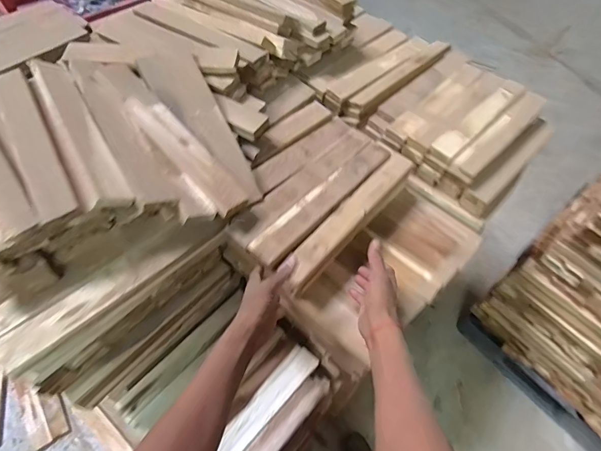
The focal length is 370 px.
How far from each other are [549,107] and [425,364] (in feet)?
6.29

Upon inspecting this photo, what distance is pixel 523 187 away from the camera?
184.8cm

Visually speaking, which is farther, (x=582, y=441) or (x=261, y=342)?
(x=582, y=441)

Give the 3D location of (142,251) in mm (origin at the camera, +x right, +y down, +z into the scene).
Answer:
(-269, 44, 641)

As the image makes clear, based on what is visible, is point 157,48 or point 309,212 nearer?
point 309,212

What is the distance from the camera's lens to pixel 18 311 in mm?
577

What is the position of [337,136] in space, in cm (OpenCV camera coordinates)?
(8.3, -19.4, 79.1)

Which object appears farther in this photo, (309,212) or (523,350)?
(523,350)

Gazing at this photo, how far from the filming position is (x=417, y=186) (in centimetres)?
80.8

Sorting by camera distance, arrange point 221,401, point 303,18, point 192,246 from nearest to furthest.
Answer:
point 221,401 < point 192,246 < point 303,18

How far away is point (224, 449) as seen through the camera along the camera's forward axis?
2.536 feet

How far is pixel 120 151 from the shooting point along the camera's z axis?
0.63 metres

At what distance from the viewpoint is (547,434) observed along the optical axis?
125.9 cm

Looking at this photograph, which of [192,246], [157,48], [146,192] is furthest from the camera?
[157,48]

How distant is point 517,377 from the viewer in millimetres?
1305

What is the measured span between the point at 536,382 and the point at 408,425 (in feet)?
3.85

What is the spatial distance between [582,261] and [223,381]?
1.01 m

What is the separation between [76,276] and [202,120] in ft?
1.13

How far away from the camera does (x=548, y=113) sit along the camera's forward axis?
222.7 centimetres

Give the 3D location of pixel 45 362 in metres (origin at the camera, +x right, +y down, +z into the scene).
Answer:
(-0.380, 0.205, 0.569)

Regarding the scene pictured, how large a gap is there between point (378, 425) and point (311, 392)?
1.456ft

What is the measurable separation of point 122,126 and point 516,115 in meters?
0.83

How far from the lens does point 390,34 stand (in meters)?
1.02
